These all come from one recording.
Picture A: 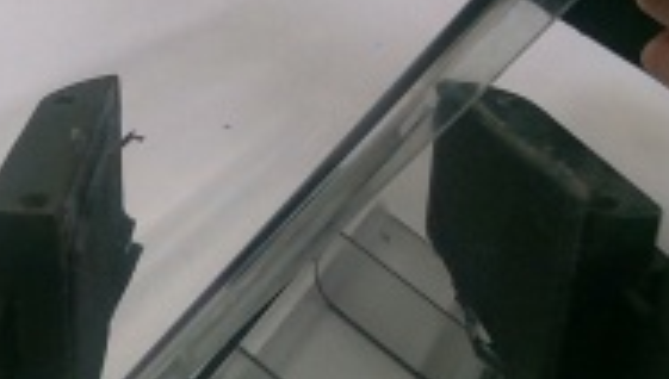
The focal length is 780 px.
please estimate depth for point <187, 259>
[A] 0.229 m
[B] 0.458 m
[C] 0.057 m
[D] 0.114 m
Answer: [A] 0.229 m
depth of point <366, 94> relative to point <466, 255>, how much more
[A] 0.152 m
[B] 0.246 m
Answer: [B] 0.246 m
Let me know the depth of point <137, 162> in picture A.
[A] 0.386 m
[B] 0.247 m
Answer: [B] 0.247 m
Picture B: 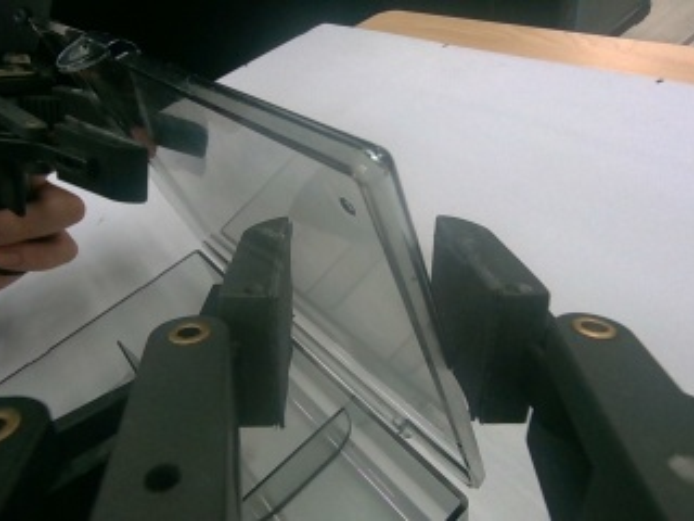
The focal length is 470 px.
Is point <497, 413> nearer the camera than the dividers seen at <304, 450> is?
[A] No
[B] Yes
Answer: [B] Yes
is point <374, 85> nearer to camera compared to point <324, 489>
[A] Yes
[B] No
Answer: [B] No
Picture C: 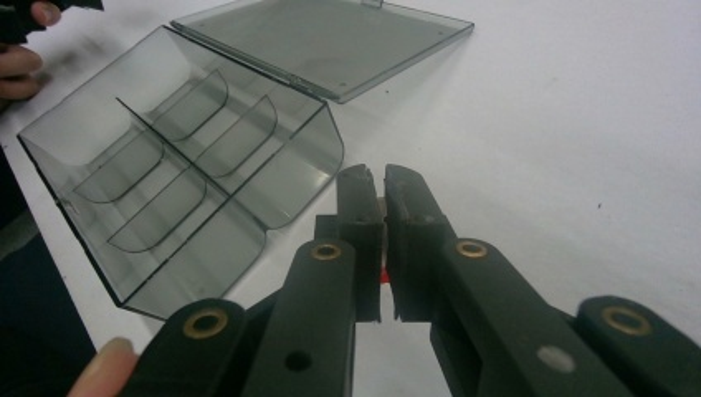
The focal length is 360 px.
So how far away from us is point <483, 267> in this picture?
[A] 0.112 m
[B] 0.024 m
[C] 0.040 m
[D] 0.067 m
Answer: [D] 0.067 m
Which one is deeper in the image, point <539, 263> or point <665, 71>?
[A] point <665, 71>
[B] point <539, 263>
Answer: [A] point <665, 71>
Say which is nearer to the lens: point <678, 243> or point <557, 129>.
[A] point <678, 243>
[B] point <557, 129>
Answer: [A] point <678, 243>
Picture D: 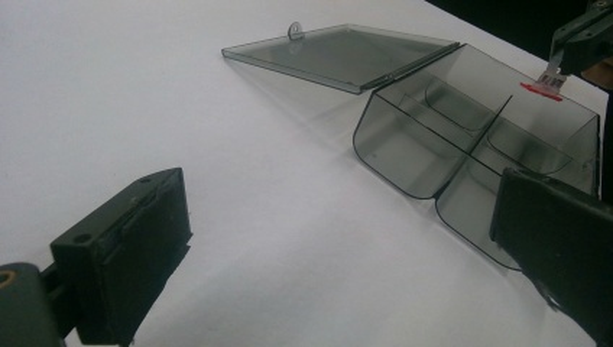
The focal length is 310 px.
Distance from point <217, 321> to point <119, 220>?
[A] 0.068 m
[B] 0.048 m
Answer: [A] 0.068 m
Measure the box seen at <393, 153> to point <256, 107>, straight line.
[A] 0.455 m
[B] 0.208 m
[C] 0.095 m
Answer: [C] 0.095 m
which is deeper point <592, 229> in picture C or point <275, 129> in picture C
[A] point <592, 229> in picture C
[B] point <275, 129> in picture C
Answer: [B] point <275, 129> in picture C
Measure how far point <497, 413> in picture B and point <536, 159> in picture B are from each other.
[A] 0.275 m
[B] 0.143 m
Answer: [A] 0.275 m
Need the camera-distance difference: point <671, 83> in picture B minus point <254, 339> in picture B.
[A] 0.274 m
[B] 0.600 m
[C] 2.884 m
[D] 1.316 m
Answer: [A] 0.274 m
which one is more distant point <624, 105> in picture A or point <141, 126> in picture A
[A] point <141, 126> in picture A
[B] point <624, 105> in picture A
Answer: [B] point <624, 105> in picture A
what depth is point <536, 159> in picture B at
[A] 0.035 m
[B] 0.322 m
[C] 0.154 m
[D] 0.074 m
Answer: [B] 0.322 m
